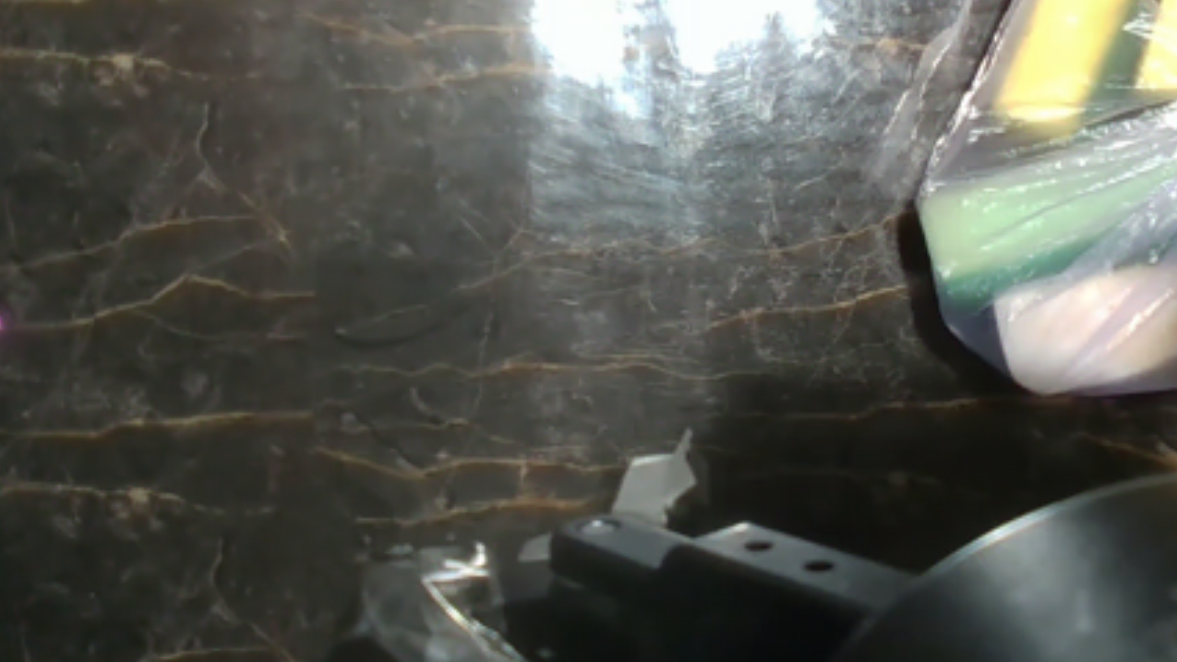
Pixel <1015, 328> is 8.5 cm above the tabletop.
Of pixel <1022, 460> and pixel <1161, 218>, pixel <1022, 460> is lower.
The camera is 42.7 cm above the tabletop.
